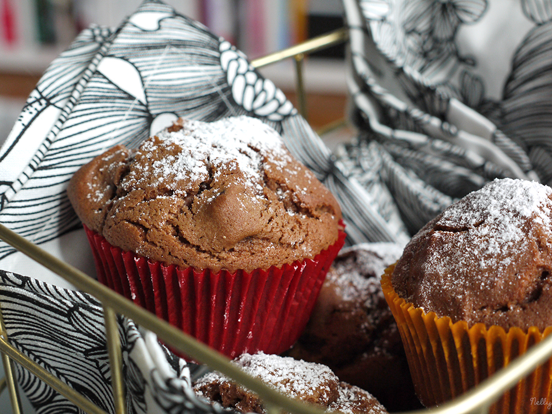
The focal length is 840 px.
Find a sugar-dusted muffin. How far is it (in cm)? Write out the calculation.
Position in the image: (213, 231)
Edges: (80, 169), (321, 281)
Size in pixels = √((321 - 80)² + (281 - 169)²) = 266 px
Real size ≈ 7.3 cm
Depth = focal length × real size / size in pixels = 840 × 7.3 / 266 = 23.1 cm
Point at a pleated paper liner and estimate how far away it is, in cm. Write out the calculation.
Position in the image: (219, 297)
Edges: (98, 279), (310, 310)
Size in pixels = √((310 - 98)² + (310 - 279)²) = 214 px
Real size ≈ 5.9 cm
Depth = focal length × real size / size in pixels = 840 × 5.9 / 214 = 23.2 cm
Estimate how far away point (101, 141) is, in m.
0.254
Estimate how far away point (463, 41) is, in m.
0.307
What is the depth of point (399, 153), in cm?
31.2
